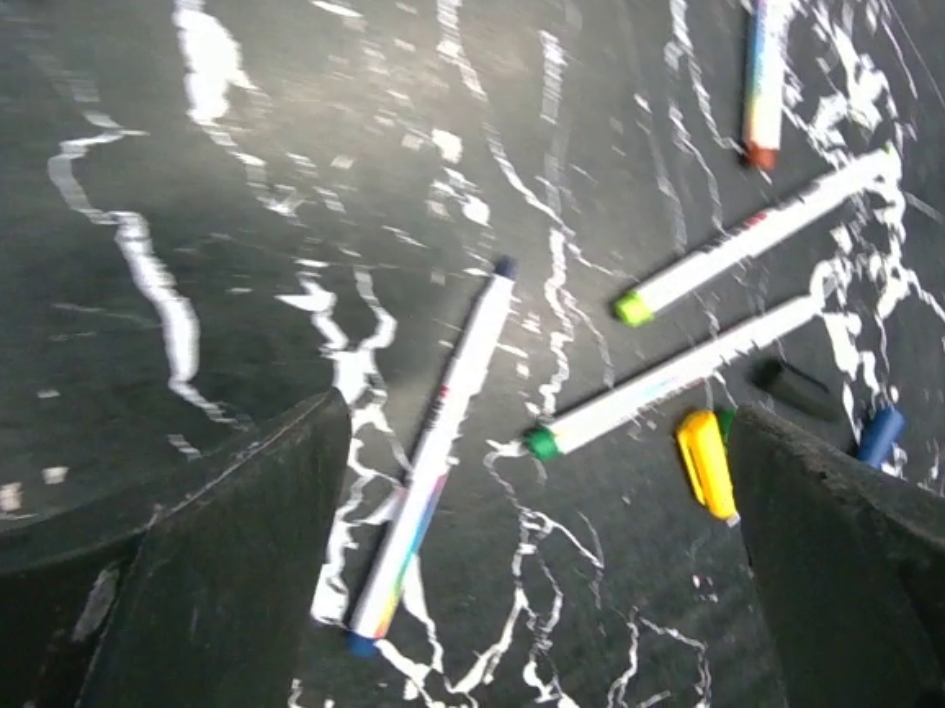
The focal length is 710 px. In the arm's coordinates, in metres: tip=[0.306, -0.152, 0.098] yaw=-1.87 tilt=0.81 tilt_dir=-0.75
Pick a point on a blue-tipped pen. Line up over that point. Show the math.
Blue-tipped pen: pixel (435, 447)
Where the gripper would land: (431, 343)
Error right in the picture ≈ -0.001 m
Error up in the picture ≈ -0.033 m
Picture right, in the arm's axes = (cos(yaw), sin(yaw)) = (cos(-1.87), sin(-1.87)) = (-0.295, -0.956)
Picture up, in the arm's axes = (-sin(yaw), cos(yaw)) = (0.956, -0.295)
Move = error right × picture right + error up × picture up = -0.001 × (-0.295, -0.956) + (-0.033) × (0.956, -0.295) = (-0.031, 0.011) m
New position = tip + move = (0.306, -0.152) + (-0.031, 0.011) = (0.275, -0.141) m
Length of the move = √((-0.031)² + 0.011²) = 0.033 m
Lined up already (within 0.02 m)? 0.033 ≥ 0.02, so no
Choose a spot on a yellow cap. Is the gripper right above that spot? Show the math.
Yellow cap: pixel (707, 460)
Where the gripper would land: (431, 343)
Error right in the picture ≈ 0.100 m
Error up in the picture ≈ -0.051 m
Picture right, in the arm's axes = (cos(yaw), sin(yaw)) = (cos(-1.87), sin(-1.87)) = (-0.295, -0.956)
Picture up, in the arm's axes = (-sin(yaw), cos(yaw)) = (0.956, -0.295)
Move = error right × picture right + error up × picture up = 0.100 × (-0.295, -0.956) + (-0.051) × (0.956, -0.295) = (-0.078, -0.081) m
New position = tip + move = (0.306, -0.152) + (-0.078, -0.081) = (0.228, -0.233) m
Length of the move = √((-0.078)² + (-0.081)²) = 0.112 m
Lined up (within 0.02 m)? 0.112 ≥ 0.02, so no
